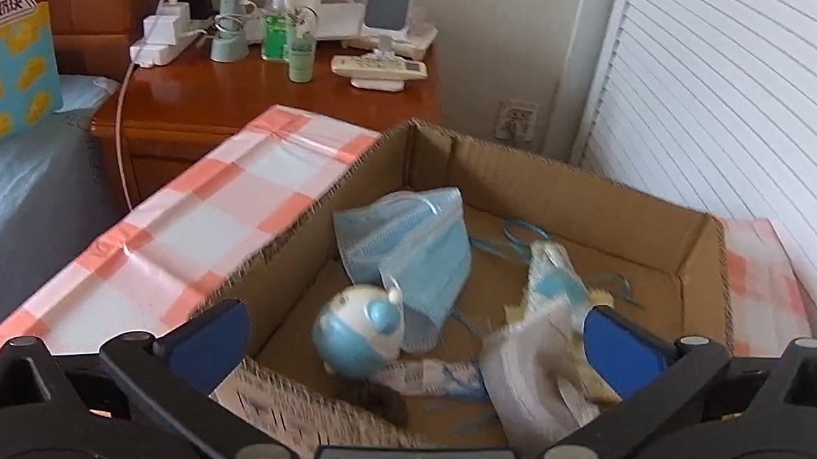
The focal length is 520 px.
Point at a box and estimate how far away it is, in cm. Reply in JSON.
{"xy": [664, 248], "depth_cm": 36.3}
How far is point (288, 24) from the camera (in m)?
0.672
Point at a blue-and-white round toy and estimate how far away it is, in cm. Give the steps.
Pixel: (360, 329)
Opposite edges: (348, 377), (368, 285)
Size in pixels = sqrt((368 - 348)^2 + (377 - 285)^2) = 94 px
Actual size ≈ 4.7 cm
Distance = focal length * actual size / size in pixels = 520 * 4.7 / 94 = 26.0 cm
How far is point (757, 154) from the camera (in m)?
0.493
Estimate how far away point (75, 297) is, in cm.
29.2
